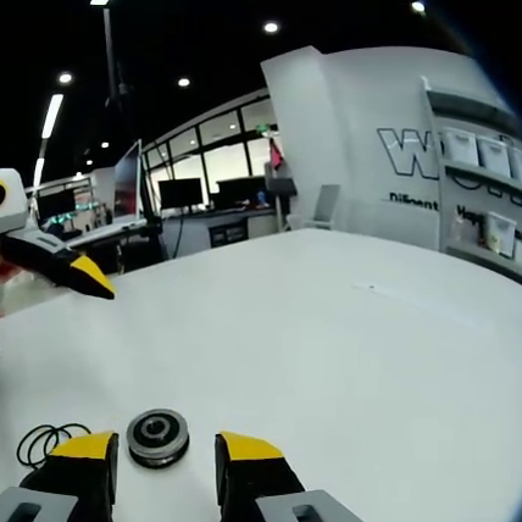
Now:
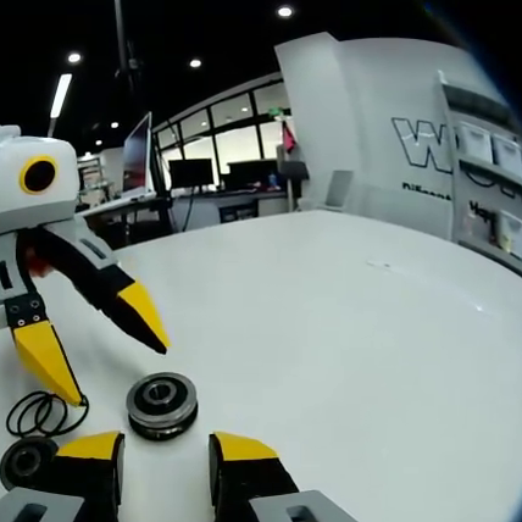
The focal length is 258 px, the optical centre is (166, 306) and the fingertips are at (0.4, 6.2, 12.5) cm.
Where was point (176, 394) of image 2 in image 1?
[169, 429]
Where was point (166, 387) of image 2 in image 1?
[161, 423]
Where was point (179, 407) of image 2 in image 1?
[173, 441]
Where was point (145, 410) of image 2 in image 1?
[143, 443]
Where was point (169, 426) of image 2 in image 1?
[165, 456]
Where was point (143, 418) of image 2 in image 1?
[141, 450]
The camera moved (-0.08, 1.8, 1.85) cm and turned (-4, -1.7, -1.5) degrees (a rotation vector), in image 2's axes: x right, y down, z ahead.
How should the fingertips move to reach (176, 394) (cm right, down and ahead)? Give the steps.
Same point in image 1: (169, 429)
Lens distortion: too large to triangulate
Estimated depth ≈ 14.1 cm
Right of the camera ≈ 0.6 cm
Down from the camera ≈ 5.0 cm
Offset = (right, down, depth) - fingertips = (0.6, 5.0, 14.1) - (0.4, 6.2, 12.5) = (0.2, -1.2, 1.6) cm
Between the fingers? no
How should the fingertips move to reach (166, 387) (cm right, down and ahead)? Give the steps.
Same point in image 1: (161, 423)
Lens distortion: too large to triangulate
Estimated depth ≈ 14.7 cm
Right of the camera = (x - centre x) · depth / focal length = (166 - 166) · 14.7 / 258 = 0.0 cm
Down from the camera = (y - centre y) · depth / focal length = (387 - 306) · 14.7 / 258 = 4.6 cm
Offset = (right, down, depth) - fingertips = (0.0, 4.6, 14.7) - (0.4, 6.2, 12.5) = (-0.4, -1.6, 2.2) cm
Between the fingers? no
